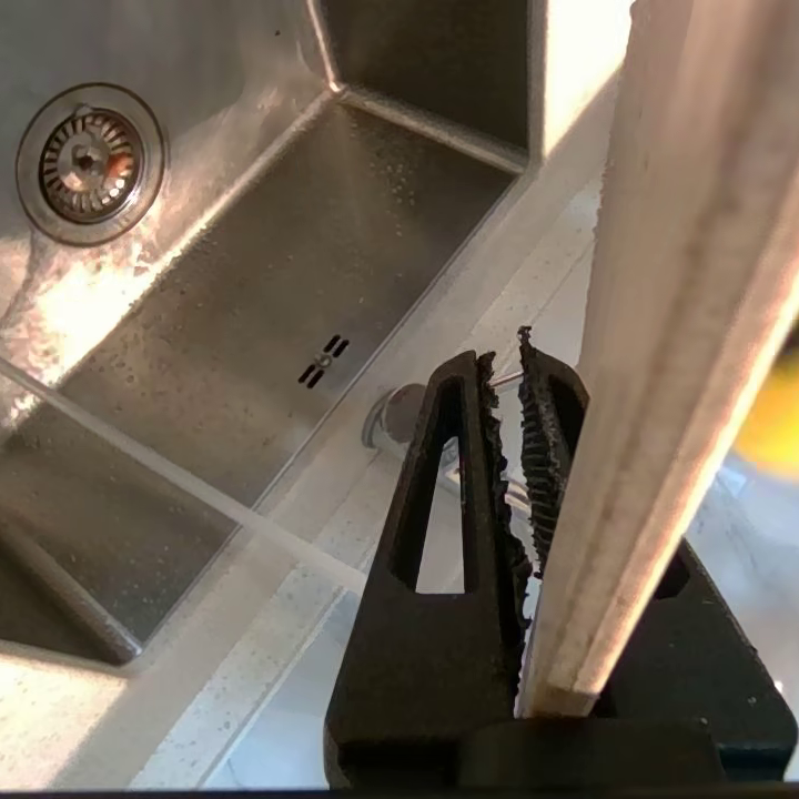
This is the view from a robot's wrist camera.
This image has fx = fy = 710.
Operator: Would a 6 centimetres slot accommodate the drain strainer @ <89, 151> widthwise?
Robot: no
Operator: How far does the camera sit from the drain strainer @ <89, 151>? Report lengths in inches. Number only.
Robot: 19.5
